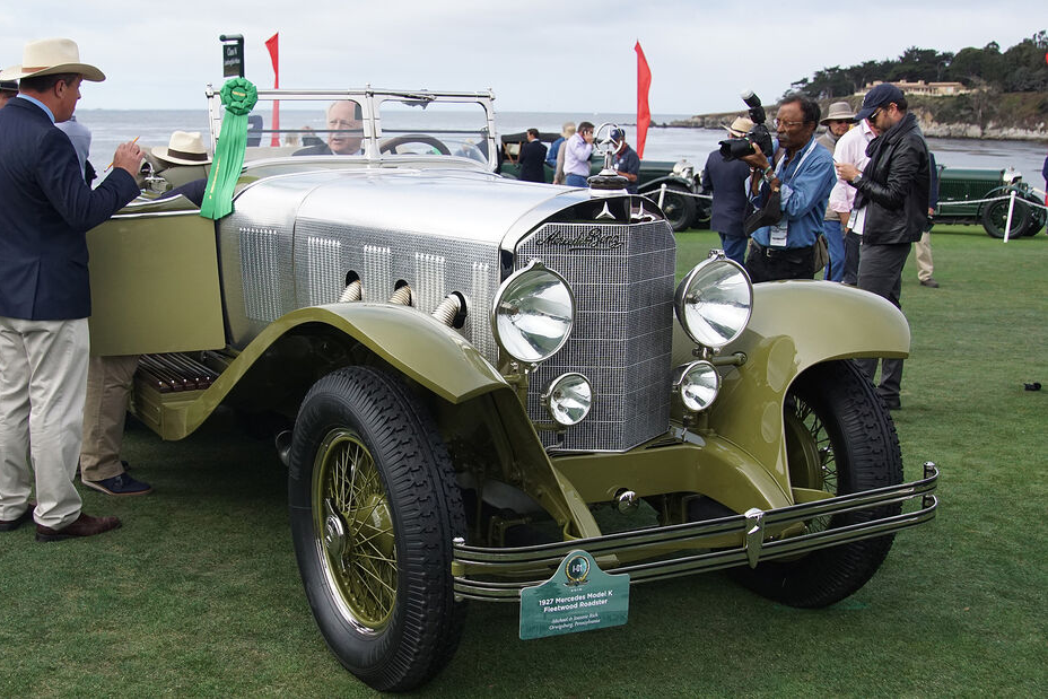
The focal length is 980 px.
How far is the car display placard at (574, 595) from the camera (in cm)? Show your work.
Edges: (519, 597), (629, 597)
Real size ≈ 27.3 cm
Apparent size = 629 - 519 = 110 px
Distance = focal length * real size / apparent size = 980 * 27.3 / 110 = 243.2 cm
